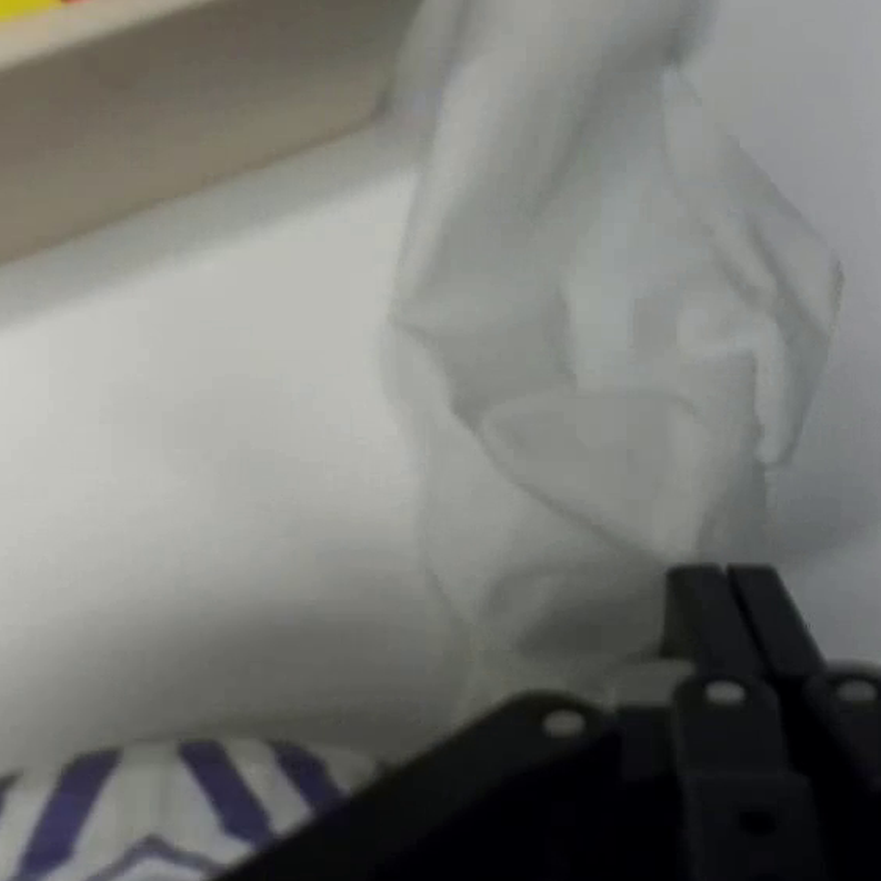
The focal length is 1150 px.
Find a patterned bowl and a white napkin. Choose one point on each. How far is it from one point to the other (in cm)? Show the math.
Patterned bowl: pixel (14, 858), depth: about 13.9 cm
White napkin: pixel (619, 308), depth: about 18.3 cm
Difference in the image plane: about 10.7 cm
Depth difference = 18.3 - 13.9 = 4.4 cm
Total distance = sqrt(difference in the image plane^2 + depth difference^2) = sqrt(10.7^2 + 4.4^2) = 11.6 cm
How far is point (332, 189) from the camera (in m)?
0.186
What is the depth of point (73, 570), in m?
0.170
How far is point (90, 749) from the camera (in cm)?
16.9
